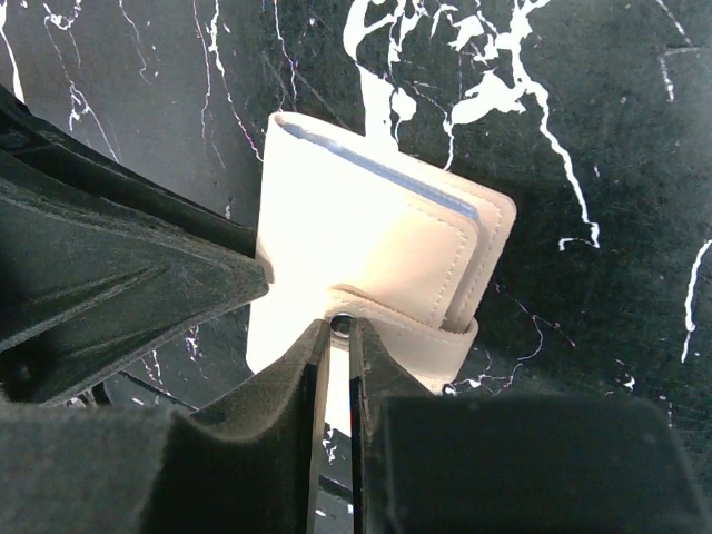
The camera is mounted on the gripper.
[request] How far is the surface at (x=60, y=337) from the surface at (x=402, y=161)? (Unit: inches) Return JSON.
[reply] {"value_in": 4.3}
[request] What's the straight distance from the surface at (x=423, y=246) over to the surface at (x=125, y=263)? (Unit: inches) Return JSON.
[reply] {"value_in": 3.3}
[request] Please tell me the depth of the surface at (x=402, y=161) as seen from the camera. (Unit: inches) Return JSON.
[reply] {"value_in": 5.5}
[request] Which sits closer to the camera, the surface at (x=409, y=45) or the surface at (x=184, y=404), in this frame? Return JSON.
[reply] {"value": "surface at (x=409, y=45)"}
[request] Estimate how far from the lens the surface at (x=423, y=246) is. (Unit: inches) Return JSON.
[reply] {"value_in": 5.3}
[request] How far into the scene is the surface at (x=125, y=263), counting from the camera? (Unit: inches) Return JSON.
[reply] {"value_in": 5.3}
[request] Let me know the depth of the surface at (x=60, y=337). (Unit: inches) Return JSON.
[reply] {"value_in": 5.3}
